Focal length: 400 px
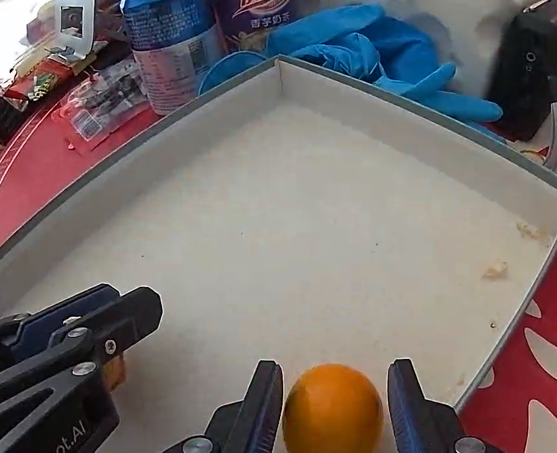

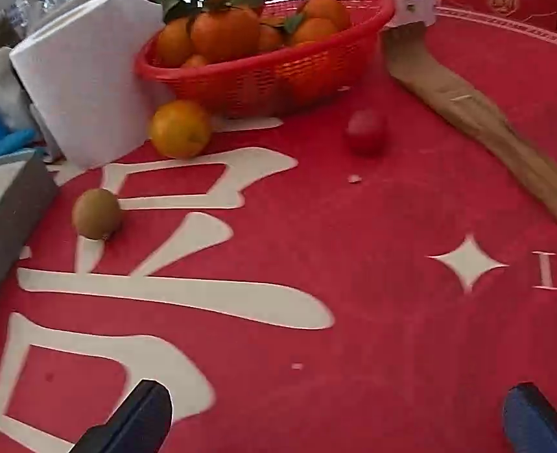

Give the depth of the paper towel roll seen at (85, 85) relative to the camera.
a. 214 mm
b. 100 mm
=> a
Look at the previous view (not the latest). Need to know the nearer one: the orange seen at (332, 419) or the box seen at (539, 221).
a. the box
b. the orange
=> b
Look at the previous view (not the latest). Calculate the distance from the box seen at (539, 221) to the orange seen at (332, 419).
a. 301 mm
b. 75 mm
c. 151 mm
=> c
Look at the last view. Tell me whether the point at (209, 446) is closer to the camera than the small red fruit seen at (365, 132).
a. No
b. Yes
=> b
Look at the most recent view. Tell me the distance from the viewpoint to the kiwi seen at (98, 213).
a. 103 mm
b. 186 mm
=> b
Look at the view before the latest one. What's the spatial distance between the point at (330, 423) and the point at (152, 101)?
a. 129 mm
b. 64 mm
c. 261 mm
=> c
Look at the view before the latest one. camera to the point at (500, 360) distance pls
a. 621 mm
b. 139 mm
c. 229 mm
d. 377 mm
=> b
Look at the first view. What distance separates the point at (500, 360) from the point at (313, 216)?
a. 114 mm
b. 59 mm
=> a
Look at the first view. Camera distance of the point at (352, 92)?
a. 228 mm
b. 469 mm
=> a
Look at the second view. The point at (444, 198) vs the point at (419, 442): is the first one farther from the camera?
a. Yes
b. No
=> a
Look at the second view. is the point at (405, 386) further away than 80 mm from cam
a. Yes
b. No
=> a
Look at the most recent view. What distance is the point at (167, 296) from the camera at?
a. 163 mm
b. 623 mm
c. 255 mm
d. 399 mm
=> a
